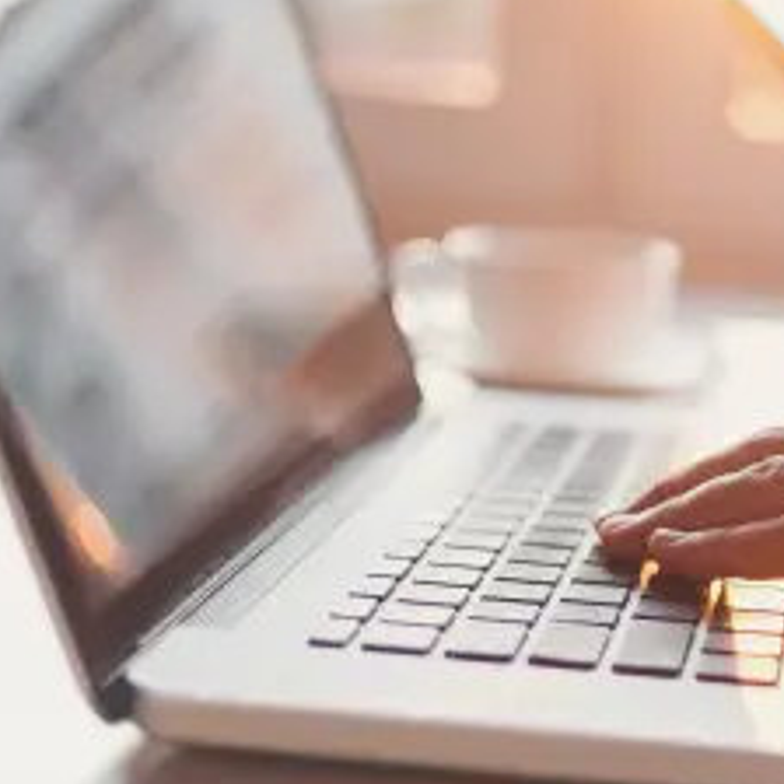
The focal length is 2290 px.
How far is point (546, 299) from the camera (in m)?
1.072
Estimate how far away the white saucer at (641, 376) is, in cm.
107.5
